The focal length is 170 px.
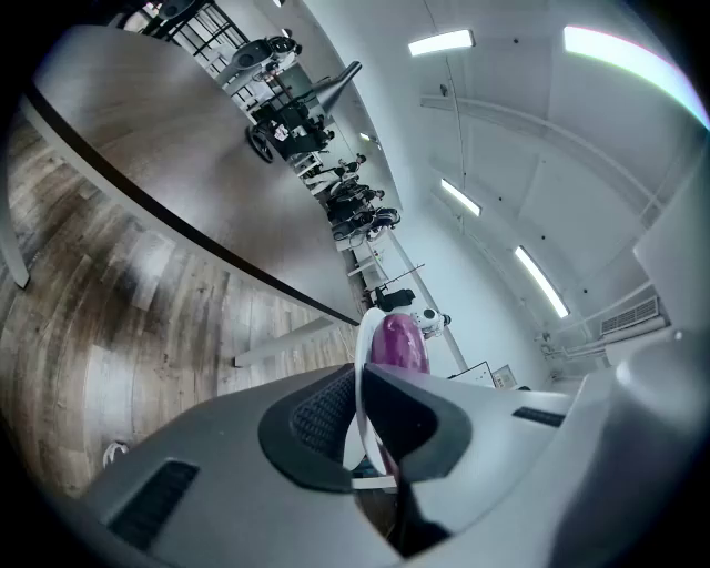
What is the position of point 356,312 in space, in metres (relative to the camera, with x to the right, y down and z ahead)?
(-0.003, 0.116, 0.652)

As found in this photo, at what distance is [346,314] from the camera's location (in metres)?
0.548

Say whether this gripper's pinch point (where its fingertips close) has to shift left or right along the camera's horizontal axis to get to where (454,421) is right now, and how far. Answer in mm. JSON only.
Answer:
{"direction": "right", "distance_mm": 27}

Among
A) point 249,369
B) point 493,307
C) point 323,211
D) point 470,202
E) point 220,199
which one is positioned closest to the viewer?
point 220,199

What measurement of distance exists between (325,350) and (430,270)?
329.6 centimetres

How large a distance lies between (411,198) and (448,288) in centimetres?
290.5

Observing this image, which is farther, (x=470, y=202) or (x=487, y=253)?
(x=487, y=253)

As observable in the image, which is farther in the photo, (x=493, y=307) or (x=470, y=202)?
(x=493, y=307)

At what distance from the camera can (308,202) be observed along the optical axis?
798mm

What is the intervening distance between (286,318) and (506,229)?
13.099 ft

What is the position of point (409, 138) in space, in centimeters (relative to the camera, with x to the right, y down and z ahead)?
(126.6, -351.0, 322.5)

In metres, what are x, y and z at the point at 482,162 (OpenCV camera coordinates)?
(2.377, -2.305, 2.360)

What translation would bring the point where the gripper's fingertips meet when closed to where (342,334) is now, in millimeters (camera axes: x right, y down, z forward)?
(-207, 621, 2019)

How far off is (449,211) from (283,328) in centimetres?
485.8

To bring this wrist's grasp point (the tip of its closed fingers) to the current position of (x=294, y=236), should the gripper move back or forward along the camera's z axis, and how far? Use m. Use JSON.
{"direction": "forward", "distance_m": 0.359}

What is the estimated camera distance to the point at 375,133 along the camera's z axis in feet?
10.246

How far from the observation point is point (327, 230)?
897 millimetres

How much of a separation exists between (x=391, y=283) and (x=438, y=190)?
9.777 ft

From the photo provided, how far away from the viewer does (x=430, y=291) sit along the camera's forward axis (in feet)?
12.310

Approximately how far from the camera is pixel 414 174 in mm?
4037

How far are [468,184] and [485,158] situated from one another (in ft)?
2.613

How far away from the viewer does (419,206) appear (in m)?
4.772

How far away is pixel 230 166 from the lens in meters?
0.294

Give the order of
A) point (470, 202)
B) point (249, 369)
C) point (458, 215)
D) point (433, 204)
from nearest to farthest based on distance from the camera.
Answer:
point (249, 369) < point (470, 202) < point (458, 215) < point (433, 204)

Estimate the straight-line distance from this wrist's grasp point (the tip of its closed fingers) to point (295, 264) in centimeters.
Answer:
34.6

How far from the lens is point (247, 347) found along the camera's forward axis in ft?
2.912

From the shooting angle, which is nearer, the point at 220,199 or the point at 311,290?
the point at 220,199
